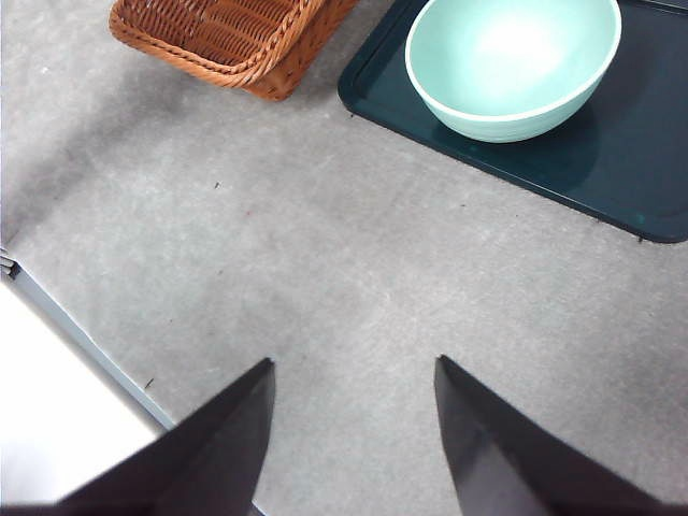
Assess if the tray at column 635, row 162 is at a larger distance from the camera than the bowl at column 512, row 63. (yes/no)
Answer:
no
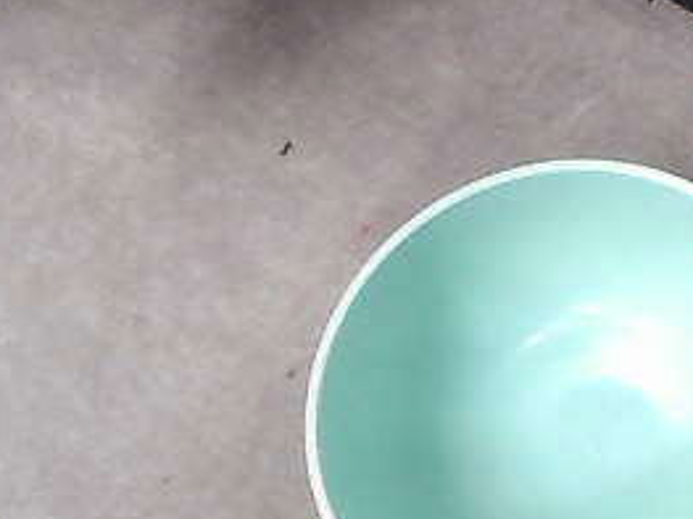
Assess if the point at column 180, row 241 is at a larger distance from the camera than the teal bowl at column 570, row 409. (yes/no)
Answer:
yes
